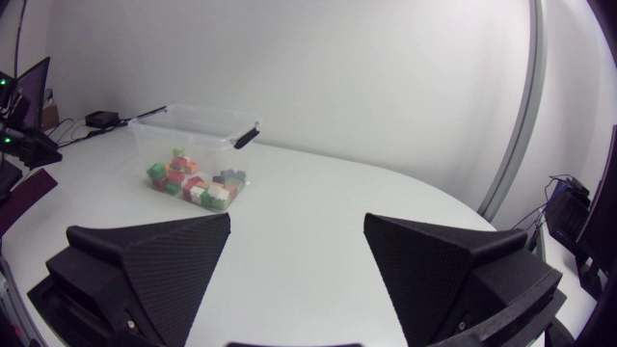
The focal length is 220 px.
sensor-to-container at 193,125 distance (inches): 21.2
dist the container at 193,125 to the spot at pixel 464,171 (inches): 39.1
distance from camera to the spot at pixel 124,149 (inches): 24.4
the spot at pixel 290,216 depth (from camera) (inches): 18.6
